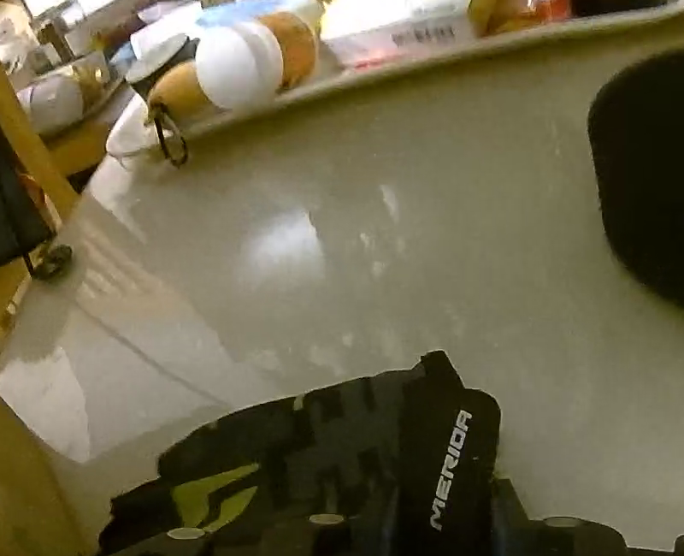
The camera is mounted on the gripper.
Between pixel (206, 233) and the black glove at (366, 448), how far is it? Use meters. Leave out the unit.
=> 0.195
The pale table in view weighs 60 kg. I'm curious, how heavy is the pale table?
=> The pale table weighs 60 kg.
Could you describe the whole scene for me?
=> A pale, shiny tabletop fills most of the view, with a dark fabric item lying near the bottom and a black rounded shape at the right edge. Along the far side there is a jumble of colourful packages and other clutter. Light reflects off the surface in several patches.
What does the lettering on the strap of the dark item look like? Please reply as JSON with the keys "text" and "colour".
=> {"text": "MERIDA", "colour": "silvery white"}
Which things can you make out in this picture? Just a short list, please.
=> Dark glove-like item, pale tabletop, black rounded object, assorted clutter
